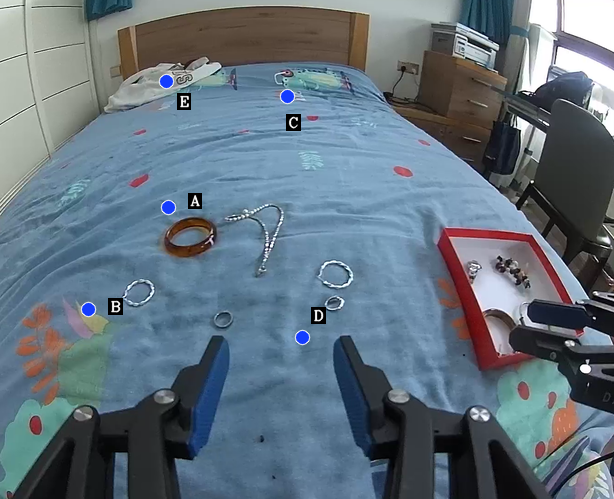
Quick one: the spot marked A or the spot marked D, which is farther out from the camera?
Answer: The spot marked A
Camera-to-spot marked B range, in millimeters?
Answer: 266 mm
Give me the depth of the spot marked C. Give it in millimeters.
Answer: 1043 mm
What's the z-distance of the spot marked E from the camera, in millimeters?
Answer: 1090 mm
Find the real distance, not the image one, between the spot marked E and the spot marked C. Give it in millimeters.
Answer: 635 mm
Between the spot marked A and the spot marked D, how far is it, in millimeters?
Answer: 299 mm
